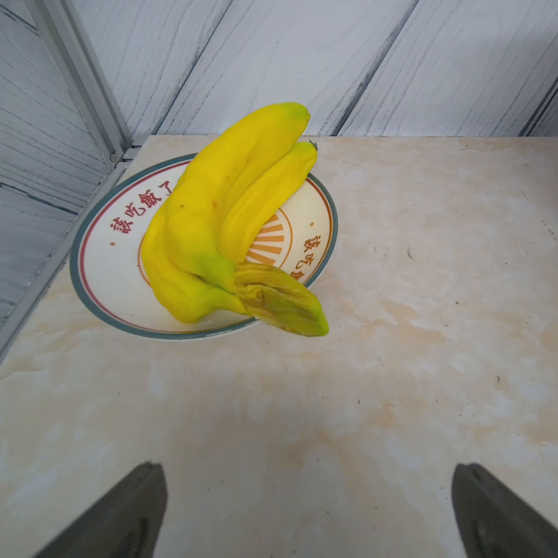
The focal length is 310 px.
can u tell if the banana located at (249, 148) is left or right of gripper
For the banana located at (249, 148), it's left.

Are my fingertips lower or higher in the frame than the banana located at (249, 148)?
The fingertips are lower in the frame.

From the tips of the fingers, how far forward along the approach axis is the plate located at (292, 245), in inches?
Approximately 6.9 in.

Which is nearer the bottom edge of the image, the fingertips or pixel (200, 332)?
The fingertips are nearer the bottom of the image than pixel (200, 332).

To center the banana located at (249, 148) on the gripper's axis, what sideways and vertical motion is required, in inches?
Go 1.3 in left and 3.0 in up.

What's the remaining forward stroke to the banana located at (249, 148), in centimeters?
17.1 cm forward.

